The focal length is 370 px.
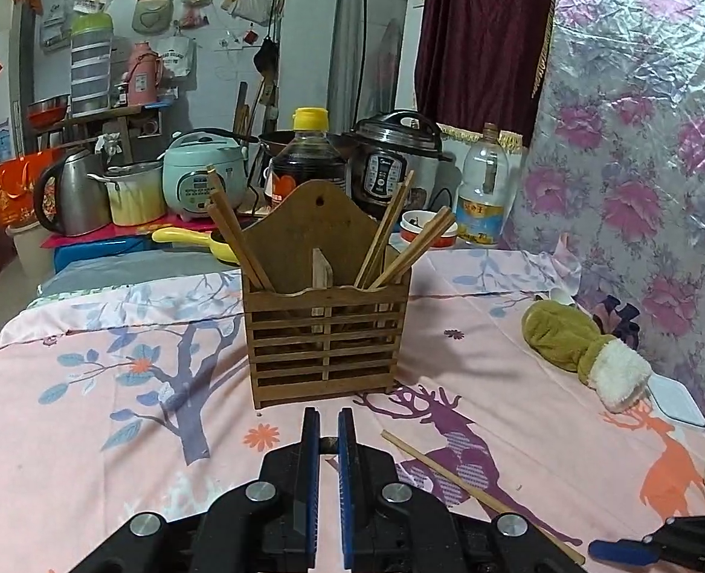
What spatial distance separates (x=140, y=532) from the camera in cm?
5.5

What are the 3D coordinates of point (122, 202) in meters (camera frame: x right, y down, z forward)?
(-0.563, -0.226, 0.783)

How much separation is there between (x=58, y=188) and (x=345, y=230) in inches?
33.02

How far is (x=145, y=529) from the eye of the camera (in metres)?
0.056

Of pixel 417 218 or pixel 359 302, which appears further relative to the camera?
pixel 417 218

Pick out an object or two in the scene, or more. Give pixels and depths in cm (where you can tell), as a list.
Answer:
- white cuff [619, 376]: 34.1 cm
- wooden slatted utensil holder [327, 332]: 32.0 cm
- kettle [67, 192]: 71.1 cm
- floral wall covering [689, 156]
- pink deer-print cloth [54, 458]: 22.1 cm

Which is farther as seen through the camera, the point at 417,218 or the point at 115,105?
the point at 115,105

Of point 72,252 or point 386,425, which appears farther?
point 72,252

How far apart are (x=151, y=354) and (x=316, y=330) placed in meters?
0.208

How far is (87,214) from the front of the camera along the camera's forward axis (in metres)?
0.763

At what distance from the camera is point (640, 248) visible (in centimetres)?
50.5

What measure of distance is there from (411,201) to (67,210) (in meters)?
0.906

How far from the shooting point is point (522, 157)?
28.30 inches

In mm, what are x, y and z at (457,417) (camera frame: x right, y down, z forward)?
(103, 124, 331)

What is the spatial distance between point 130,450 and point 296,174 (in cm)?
28.8

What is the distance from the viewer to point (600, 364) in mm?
366

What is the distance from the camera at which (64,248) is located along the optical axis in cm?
72.0

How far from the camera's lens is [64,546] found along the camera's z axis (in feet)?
0.506
